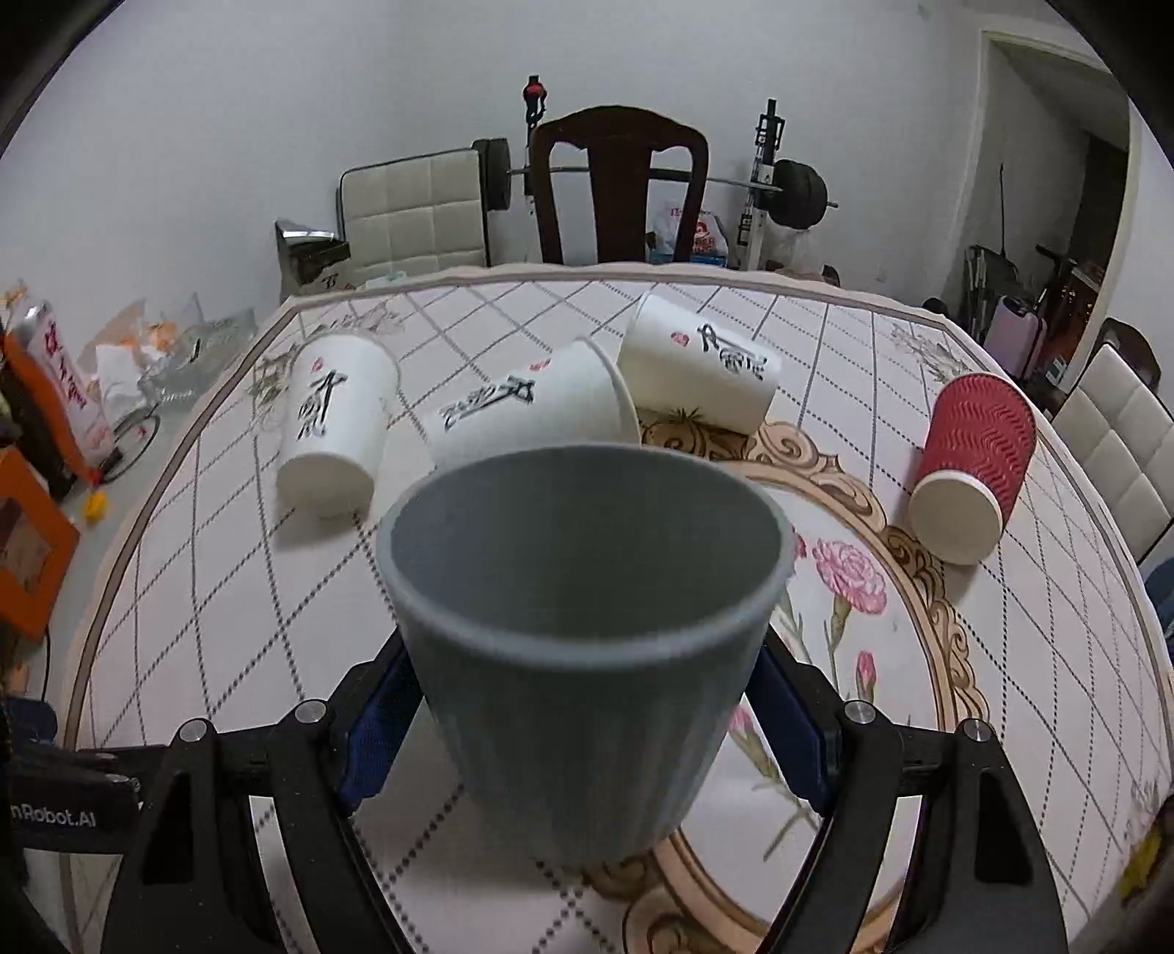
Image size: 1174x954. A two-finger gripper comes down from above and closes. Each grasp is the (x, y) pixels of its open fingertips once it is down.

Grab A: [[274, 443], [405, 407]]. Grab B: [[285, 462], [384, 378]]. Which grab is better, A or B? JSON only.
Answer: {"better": "A", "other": "too_narrow"}

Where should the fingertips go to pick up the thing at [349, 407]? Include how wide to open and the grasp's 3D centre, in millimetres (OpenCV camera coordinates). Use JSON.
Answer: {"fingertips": [[278, 432], [402, 402]], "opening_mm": 79, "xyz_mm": [-136, -45, 221]}

